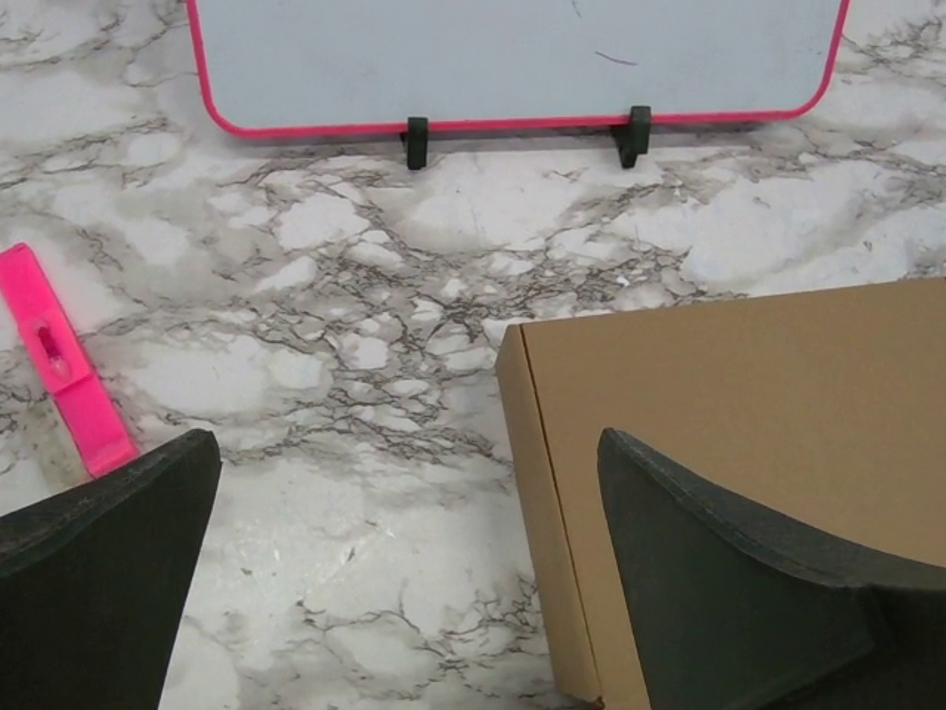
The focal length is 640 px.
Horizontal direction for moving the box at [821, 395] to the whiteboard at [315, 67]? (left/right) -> Left
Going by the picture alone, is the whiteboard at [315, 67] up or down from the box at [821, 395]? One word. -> Up
